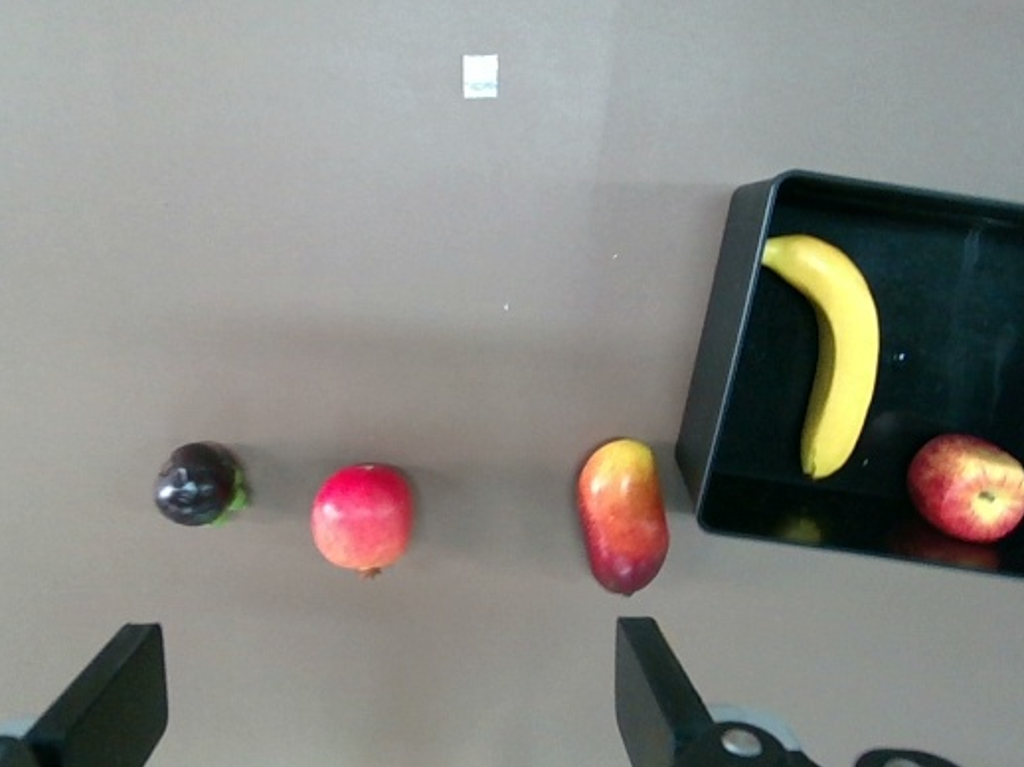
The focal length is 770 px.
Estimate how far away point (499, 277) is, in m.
0.578
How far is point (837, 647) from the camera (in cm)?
63.9
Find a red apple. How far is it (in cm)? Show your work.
Location: (971, 489)
Edge pixels: (945, 532), (989, 444)
Size in pixels = sqrt((989 - 945)^2 + (532 - 444)^2) = 98 px
Real size ≈ 7.2 cm
Depth = focal length * real size / size in pixels = 770 * 7.2 / 98 = 56.6 cm
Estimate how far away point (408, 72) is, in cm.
54.6
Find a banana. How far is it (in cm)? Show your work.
Location: (807, 261)
Edge pixels: (809, 236), (851, 453)
Size in pixels = sqrt((851 - 809)^2 + (453 - 236)^2) = 221 px
Real size ≈ 16.4 cm
Depth = focal length * real size / size in pixels = 770 * 16.4 / 221 = 57.1 cm
